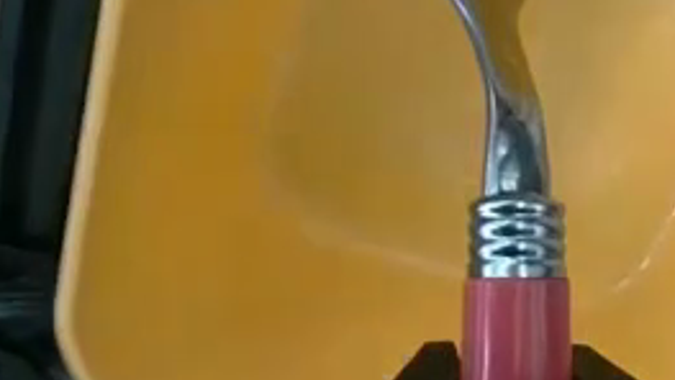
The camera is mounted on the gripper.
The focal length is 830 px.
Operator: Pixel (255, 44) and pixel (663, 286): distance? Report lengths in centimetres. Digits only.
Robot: 12.1
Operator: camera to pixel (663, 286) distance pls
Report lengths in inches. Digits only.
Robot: 8.3
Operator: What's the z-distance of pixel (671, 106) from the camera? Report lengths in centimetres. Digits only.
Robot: 19.9
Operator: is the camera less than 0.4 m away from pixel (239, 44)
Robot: Yes.
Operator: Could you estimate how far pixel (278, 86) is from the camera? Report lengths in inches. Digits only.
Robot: 8.2
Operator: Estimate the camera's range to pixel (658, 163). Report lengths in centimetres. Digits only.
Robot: 20.6
